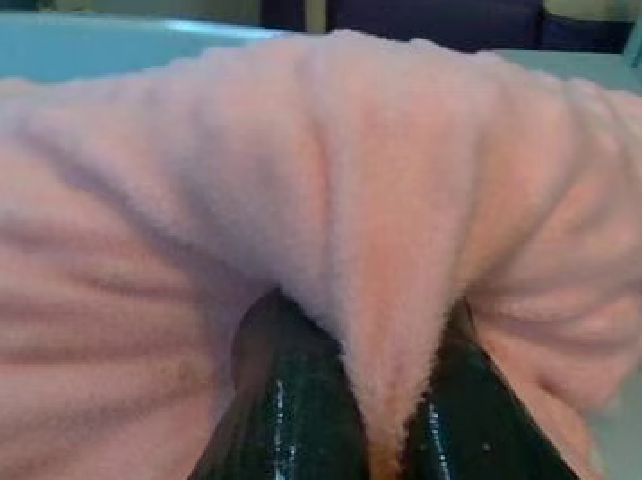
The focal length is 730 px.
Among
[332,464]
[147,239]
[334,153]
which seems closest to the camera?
[332,464]

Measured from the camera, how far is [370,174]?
8.1 centimetres

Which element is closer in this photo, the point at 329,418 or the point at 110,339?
the point at 329,418

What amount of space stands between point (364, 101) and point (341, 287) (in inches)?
1.00

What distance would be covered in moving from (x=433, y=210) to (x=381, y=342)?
0.02m

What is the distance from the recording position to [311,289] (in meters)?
0.08

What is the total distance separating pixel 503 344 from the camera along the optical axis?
115 mm

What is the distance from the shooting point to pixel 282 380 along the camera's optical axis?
66 millimetres

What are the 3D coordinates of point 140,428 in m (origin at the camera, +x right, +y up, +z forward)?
(-0.027, -0.028, 0.106)

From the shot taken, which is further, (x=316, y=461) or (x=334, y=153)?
(x=334, y=153)

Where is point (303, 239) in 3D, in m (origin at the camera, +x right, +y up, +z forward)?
(-0.002, 0.000, 0.081)

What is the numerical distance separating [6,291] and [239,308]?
35 mm

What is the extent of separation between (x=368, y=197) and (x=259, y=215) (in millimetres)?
16

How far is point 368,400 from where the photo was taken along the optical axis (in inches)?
2.68

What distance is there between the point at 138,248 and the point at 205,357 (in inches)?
0.74

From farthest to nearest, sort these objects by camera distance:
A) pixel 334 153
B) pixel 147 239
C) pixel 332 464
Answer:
1. pixel 147 239
2. pixel 334 153
3. pixel 332 464

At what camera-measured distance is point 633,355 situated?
13.0 centimetres

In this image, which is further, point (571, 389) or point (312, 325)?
point (571, 389)

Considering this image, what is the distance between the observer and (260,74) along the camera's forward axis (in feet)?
0.33

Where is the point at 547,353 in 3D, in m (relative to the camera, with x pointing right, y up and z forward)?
(0.037, -0.019, 0.121)

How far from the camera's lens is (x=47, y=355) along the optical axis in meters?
0.11

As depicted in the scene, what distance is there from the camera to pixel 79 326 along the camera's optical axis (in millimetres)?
106
